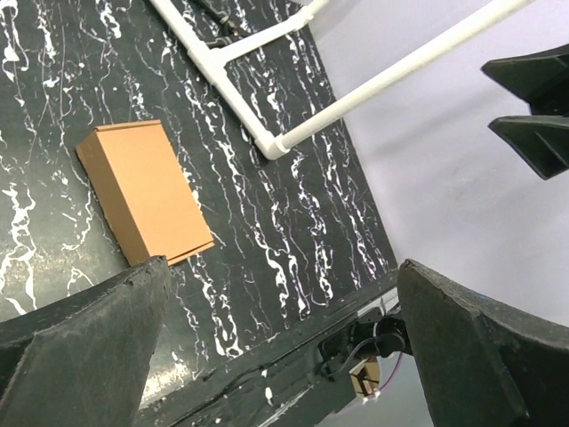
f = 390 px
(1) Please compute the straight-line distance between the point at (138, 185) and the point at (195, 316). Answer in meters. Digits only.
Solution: 0.190
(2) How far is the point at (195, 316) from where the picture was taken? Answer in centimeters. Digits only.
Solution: 52.0
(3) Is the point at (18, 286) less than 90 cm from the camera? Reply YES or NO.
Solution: YES
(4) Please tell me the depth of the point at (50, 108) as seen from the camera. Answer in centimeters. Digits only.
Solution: 47.3
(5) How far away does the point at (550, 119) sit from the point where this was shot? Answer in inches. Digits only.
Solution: 13.3
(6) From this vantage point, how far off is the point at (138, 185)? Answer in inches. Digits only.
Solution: 18.3
